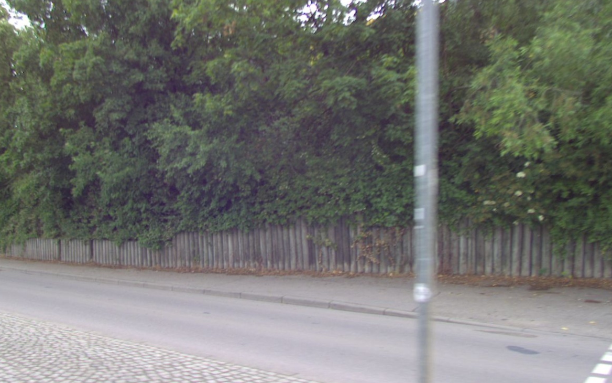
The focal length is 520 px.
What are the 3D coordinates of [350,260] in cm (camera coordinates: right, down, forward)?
(98, 156, 1239)

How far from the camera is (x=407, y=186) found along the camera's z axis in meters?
11.5

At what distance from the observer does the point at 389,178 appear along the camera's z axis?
38.1 ft

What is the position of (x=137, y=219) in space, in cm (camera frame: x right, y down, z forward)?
(-505, 79, 1507)

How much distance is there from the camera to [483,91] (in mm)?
10946

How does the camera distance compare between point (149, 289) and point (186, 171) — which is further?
point (186, 171)

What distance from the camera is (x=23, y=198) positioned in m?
17.7

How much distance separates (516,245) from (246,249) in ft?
20.0

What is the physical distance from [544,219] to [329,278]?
4.28 m

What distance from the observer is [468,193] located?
11.4 meters

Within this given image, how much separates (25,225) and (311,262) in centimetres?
1292

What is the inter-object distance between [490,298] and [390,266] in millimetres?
2970

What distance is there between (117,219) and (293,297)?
8427 mm

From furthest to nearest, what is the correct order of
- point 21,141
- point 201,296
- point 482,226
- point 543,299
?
1. point 21,141
2. point 482,226
3. point 201,296
4. point 543,299

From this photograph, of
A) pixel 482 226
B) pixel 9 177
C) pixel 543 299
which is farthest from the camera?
pixel 9 177

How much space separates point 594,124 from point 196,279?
8.45 metres

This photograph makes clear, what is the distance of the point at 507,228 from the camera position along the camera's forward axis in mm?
11426

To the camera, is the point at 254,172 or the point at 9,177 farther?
the point at 9,177

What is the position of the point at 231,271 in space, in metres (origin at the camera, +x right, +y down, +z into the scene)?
(-1.94, 2.01, 13.33)

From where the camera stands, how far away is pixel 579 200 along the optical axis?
34.3 ft

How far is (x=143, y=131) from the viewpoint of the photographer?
13.6m

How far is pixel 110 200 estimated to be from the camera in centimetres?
1546
